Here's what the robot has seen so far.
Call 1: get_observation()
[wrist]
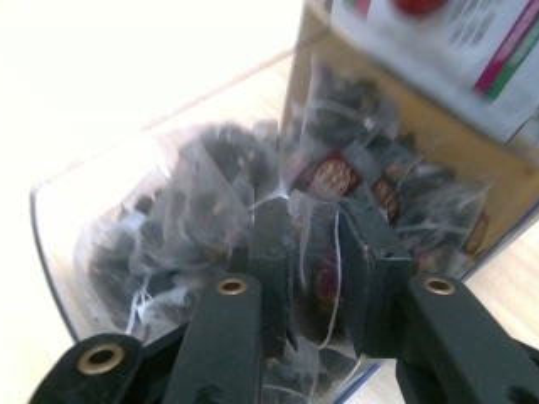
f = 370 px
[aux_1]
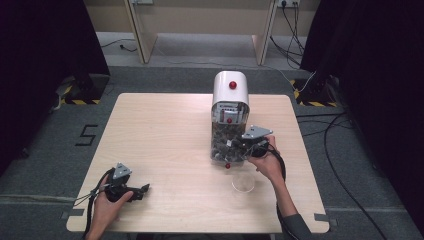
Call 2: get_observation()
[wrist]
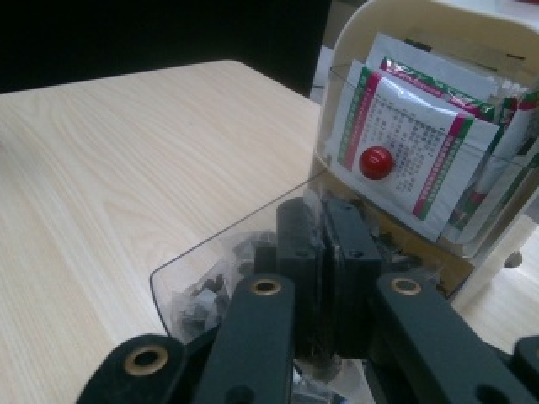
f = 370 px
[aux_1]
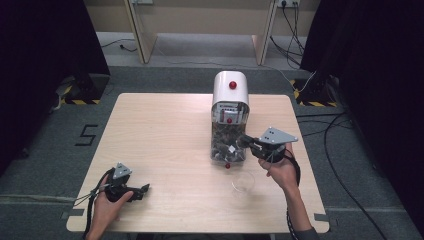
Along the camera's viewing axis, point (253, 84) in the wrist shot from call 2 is 0.59 meters out.
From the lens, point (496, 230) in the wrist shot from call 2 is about 0.17 meters away.
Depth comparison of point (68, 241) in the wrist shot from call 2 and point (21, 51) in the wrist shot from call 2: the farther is point (21, 51) in the wrist shot from call 2.
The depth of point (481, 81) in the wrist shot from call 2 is 0.17 meters.
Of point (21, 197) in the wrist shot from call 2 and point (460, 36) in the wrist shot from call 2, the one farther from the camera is point (21, 197) in the wrist shot from call 2.
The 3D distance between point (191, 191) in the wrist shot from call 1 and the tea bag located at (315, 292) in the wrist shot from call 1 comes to 0.07 meters.
